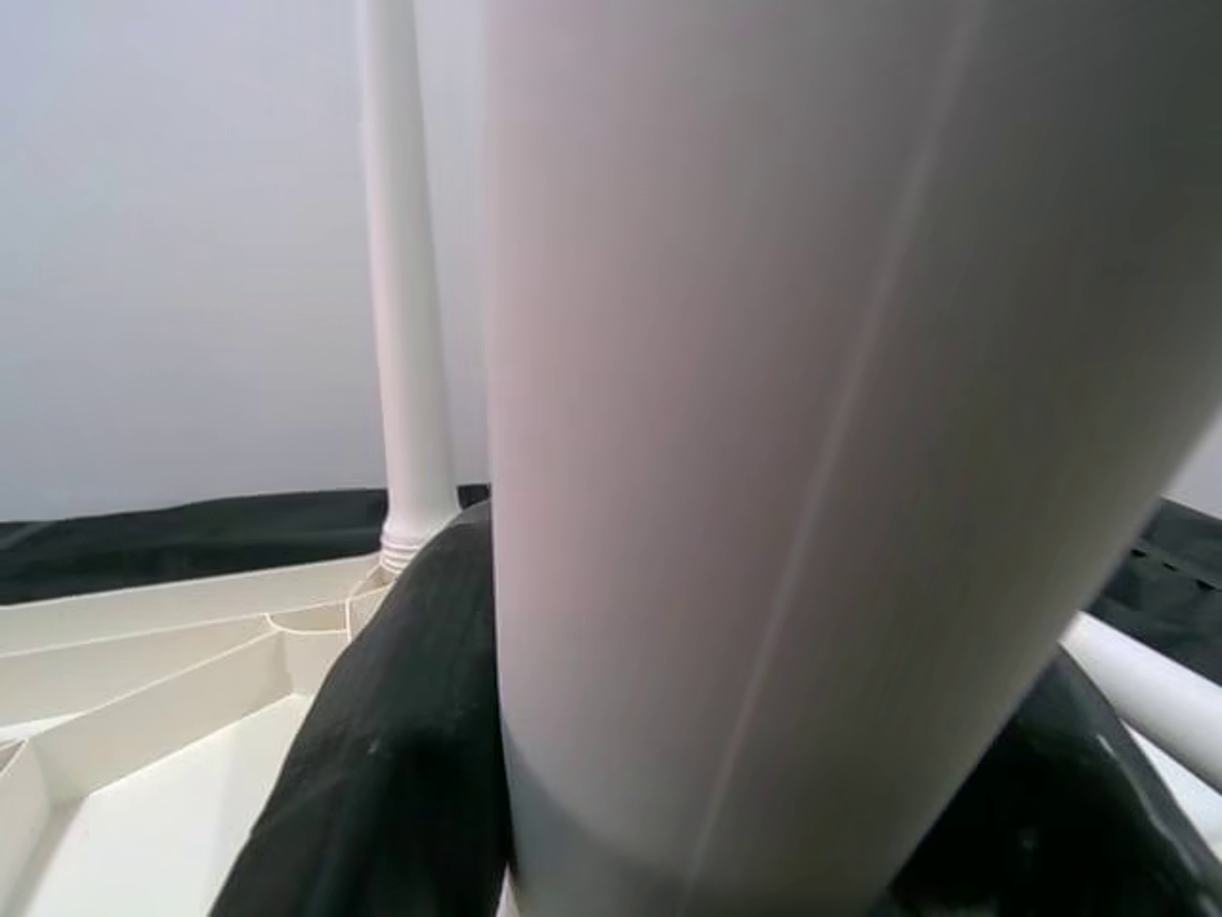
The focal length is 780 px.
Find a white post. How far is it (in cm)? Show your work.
Location: (413, 419)
Endpoints: (373, 286), (434, 284)
Size in the image = sqrt((434 - 373)^2 + (286 - 284)^2) = 61 px
True size: about 3.1 cm
Distance from the camera = focal length * true size / size in the image = 780 * 3.1 / 61 = 39.6 cm
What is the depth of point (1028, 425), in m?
0.046
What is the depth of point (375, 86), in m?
0.385
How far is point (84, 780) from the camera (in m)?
0.317
